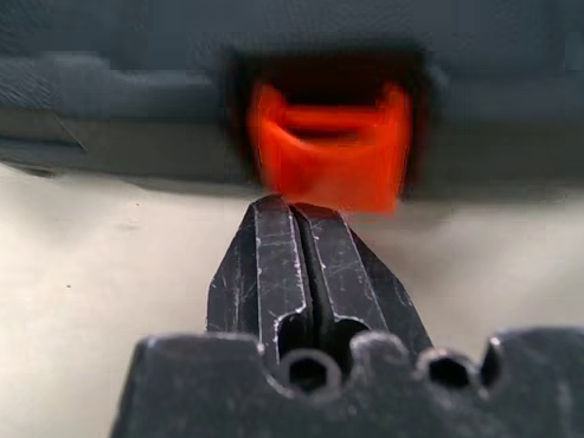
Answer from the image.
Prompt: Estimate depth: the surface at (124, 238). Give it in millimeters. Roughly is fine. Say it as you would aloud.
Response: one hundred twenty-eight millimetres

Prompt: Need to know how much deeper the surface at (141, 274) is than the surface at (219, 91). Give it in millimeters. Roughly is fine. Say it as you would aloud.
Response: fifty-four millimetres

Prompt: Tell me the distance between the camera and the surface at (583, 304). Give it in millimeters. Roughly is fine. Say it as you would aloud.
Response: one hundred six millimetres

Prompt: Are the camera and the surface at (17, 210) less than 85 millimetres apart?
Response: no

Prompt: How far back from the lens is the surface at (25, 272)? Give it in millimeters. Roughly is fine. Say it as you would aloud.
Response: one hundred twenty-nine millimetres

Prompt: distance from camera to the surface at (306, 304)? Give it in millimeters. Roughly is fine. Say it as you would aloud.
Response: sixty-four millimetres

